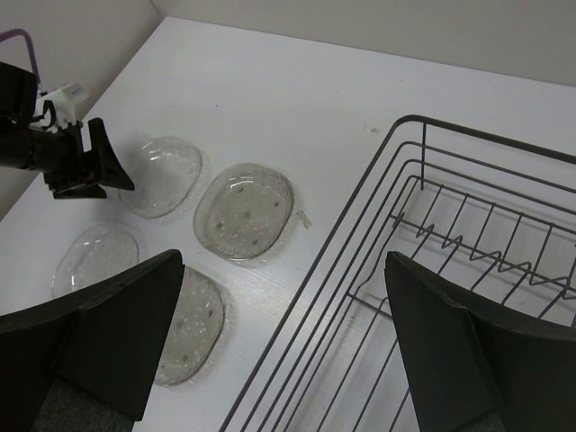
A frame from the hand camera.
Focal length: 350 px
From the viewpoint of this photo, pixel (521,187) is 42 cm away.
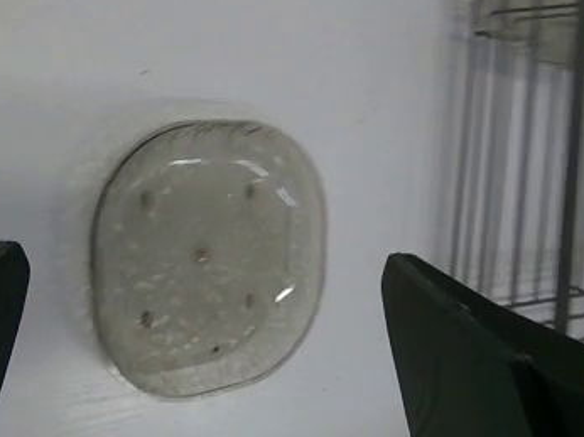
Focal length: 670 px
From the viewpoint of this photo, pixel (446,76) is 46 cm away.
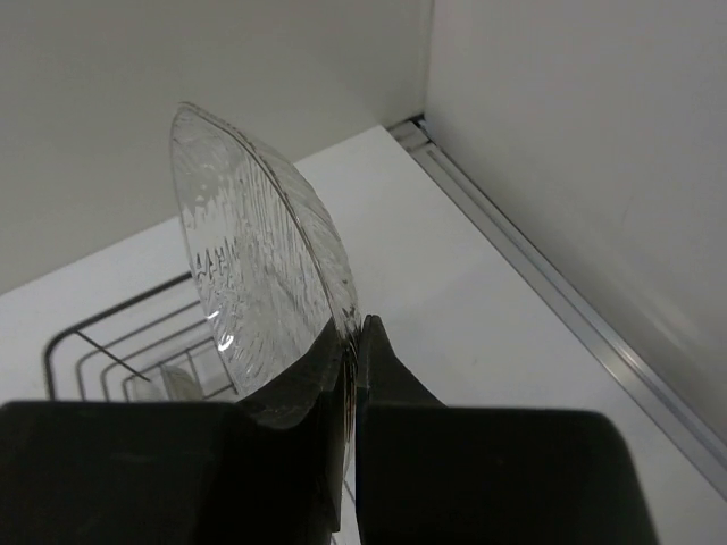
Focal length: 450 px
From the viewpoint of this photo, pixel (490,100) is 55 cm away.
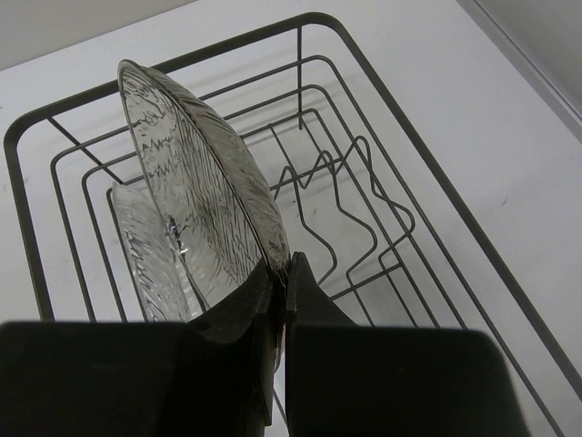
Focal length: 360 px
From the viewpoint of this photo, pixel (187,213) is 19 cm away.
